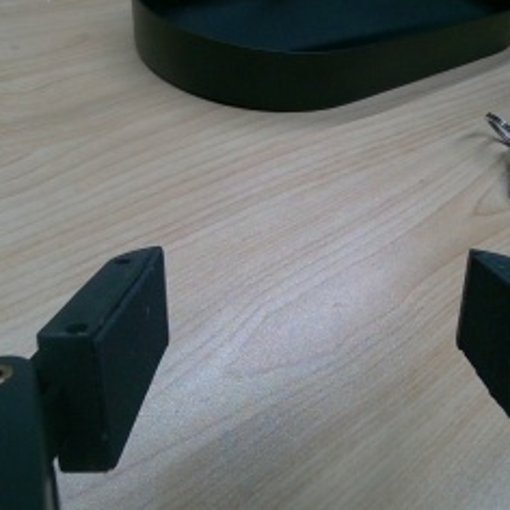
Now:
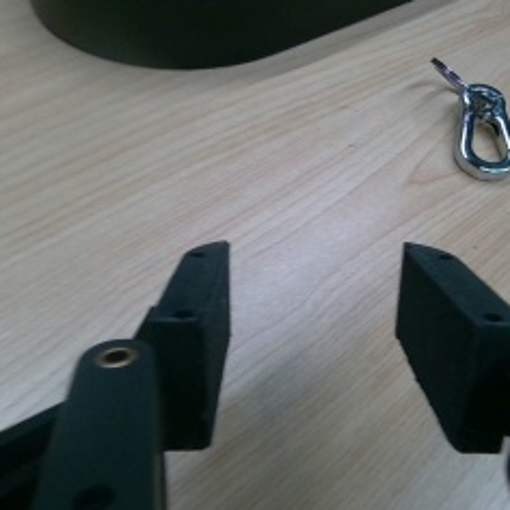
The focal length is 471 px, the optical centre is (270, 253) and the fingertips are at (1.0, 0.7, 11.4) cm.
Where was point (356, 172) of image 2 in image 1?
[429, 203]
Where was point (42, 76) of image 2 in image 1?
[155, 110]
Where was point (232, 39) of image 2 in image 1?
[316, 88]
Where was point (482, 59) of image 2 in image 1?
out of view
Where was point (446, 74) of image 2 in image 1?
[499, 126]
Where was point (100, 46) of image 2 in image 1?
[200, 88]
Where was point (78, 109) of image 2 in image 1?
[189, 138]
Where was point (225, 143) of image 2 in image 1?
[317, 173]
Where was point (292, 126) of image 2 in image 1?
[371, 162]
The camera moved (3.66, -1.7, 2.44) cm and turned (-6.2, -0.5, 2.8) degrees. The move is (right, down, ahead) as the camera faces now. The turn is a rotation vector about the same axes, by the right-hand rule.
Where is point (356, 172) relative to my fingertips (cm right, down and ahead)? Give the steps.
Same point in image 1: (429, 203)
Lens distortion: small
With the camera's turn undone = (429, 203) rotated by (6.2, 0.5, -2.8) degrees = (433, 142)
Shift in x = 433 - 356 = 77 px
Pixels from centre = 433 - 270 = 163 px
Depth = (focal length * move right - pixels from centre * move ahead) / shift = (471 * 3.66 - 163 * 2.44) / 77 = (1723.86 - 397.72) / 77 = 1326.14 / 77 = 17.2 cm
Right of the camera = (x - centre x) * depth / focal length = (356 - 270) * 17.2 / 471 = 3.1 cm
Down from the camera = (y - centre y) * depth / focal length = (172 - 253) * 17.2 / 471 = -3.0 cm
From the fingertips = (right, down, depth) - fingertips = (3.1, -3.0, 17.2) - (1.0, 0.7, 11.4) = (2.1, -3.7, 5.8) cm
Is that point where the fingertips would close? no
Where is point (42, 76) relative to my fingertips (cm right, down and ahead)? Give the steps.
Same point in image 1: (155, 110)
Lens distortion: small
With the camera's turn undone = (155, 110) rotated by (6.2, 0.5, -2.8) degrees = (147, 59)
Shift in x = 147 - 42 = 105 px
Pixels from centre = 147 - 270 = -123 px
Depth = (focal length * move right - pixels from centre * move ahead) / shift = (471 * 3.66 - (-123) * 2.44) / 105 = (1723.86 - (-300.12)) / 105 = 2023.98 / 105 = 19.3 cm
Right of the camera = (x - centre x) * depth / focal length = (42 - 270) * 19.3 / 471 = -9.3 cm
Down from the camera = (y - centre y) * depth / focal length = (76 - 253) * 19.3 / 471 = -7.3 cm
From the fingertips = (right, down, depth) - fingertips = (-9.3, -7.3, 19.3) - (1.0, 0.7, 11.4) = (-10.3, -8.0, 7.9) cm
Is that point where the fingertips would close? no
